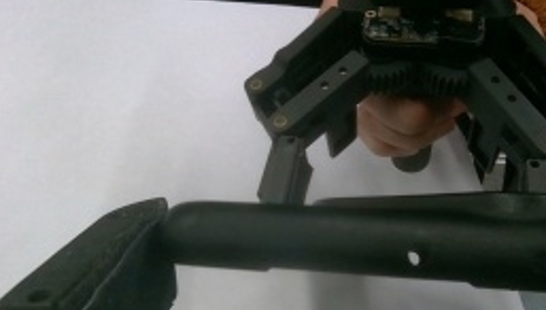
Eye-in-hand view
1. What is the distance between the camera and the spot at pixel column 287, row 13? Use mm.
495
2. Need depth of the spot at pixel column 479, row 73 from the camera. Use mm.
172
3. I want the depth gap: how far behind the spot at pixel column 145, row 302 is the spot at pixel column 160, row 117? Use mm.
270
